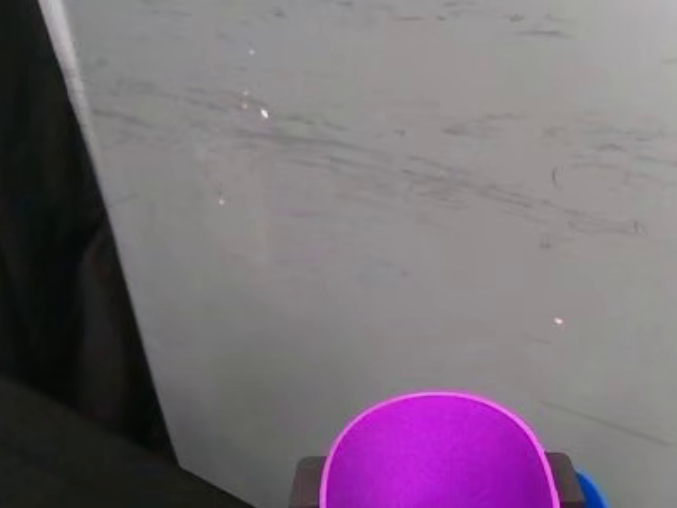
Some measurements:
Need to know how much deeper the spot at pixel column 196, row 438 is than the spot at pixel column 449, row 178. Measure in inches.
19.1 inches.
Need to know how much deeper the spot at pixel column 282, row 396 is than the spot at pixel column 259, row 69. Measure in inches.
8.0 inches.
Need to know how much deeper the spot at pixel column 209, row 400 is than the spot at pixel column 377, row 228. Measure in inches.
13.0 inches.
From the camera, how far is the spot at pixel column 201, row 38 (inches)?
27.6 inches.
